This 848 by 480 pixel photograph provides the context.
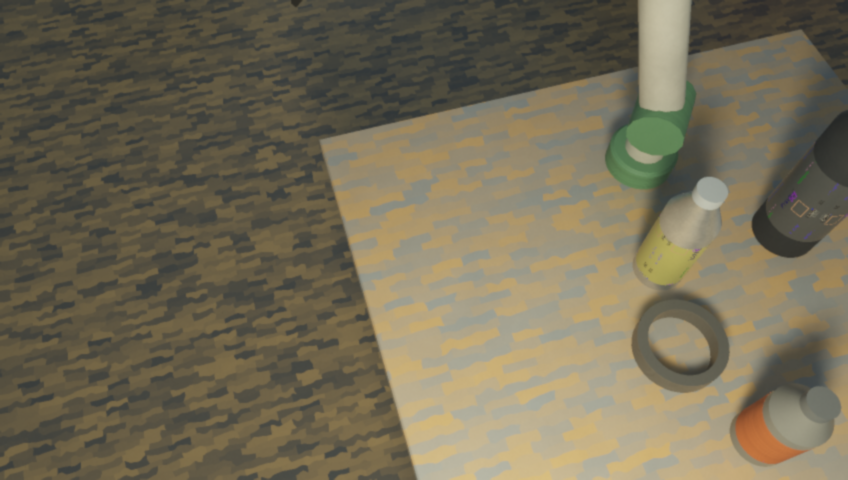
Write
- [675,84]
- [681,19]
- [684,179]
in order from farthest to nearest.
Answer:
[684,179] > [675,84] > [681,19]

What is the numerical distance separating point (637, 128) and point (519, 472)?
403 millimetres

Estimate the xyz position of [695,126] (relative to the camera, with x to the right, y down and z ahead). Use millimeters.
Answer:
(363, -152, 929)

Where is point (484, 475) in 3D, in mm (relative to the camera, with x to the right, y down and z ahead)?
(62, 239, 706)

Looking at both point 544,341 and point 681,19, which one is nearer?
point 681,19

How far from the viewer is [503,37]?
1.867 meters

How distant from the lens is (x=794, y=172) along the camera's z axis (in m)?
0.762

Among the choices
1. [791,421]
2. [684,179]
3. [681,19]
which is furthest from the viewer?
[684,179]

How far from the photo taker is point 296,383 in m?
1.397

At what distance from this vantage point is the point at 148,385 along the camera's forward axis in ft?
4.558

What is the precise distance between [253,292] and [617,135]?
90.1cm

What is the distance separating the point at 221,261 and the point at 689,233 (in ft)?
3.576

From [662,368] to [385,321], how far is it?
11.98 inches

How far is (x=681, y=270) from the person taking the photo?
0.765 m

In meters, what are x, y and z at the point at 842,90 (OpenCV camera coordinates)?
(0.581, -0.208, 0.965)

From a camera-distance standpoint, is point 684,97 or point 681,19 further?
point 684,97

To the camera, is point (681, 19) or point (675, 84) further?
point (675, 84)

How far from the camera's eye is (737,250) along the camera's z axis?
0.839 m

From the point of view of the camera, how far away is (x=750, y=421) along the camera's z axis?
687 mm

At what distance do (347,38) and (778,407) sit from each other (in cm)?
149.2

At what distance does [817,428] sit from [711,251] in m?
0.263

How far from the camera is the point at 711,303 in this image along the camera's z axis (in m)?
0.804

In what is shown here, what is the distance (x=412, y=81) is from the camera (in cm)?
178.6
